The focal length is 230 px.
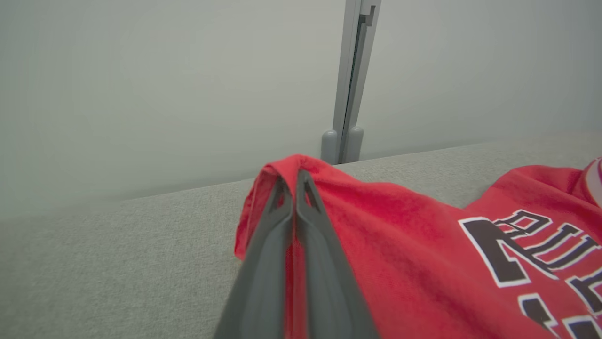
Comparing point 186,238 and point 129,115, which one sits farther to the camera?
point 129,115

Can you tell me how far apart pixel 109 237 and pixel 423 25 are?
59.7 centimetres

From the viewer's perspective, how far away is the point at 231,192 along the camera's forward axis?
27.7 cm

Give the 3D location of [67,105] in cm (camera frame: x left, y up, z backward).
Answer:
(44.1, 11.3, -42.0)

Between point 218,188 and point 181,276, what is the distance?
11.2cm

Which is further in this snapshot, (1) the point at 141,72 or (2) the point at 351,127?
(2) the point at 351,127

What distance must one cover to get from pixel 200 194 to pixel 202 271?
10.6cm

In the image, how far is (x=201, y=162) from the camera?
565 millimetres

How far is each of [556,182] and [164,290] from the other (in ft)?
1.24

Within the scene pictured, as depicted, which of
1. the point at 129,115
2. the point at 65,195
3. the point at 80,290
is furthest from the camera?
the point at 65,195

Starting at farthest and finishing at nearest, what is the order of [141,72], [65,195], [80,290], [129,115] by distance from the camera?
[65,195], [129,115], [141,72], [80,290]

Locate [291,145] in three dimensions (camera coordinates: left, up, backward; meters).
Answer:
(0.021, 0.048, -0.581)

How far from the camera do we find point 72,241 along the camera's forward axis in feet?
0.74

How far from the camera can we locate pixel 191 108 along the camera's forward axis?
1.551ft

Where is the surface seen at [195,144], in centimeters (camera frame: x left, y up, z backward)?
(23.8, 4.5, -52.9)

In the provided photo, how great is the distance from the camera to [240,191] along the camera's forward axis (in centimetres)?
27.8

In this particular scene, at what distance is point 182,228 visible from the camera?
9.17 inches

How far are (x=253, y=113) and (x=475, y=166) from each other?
0.41 metres

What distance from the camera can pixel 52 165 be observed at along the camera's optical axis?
49.6 centimetres

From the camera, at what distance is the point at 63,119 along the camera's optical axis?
1.432ft

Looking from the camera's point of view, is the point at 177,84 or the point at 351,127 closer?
the point at 177,84

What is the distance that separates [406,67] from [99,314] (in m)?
0.60

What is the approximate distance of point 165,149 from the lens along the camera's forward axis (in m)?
0.52
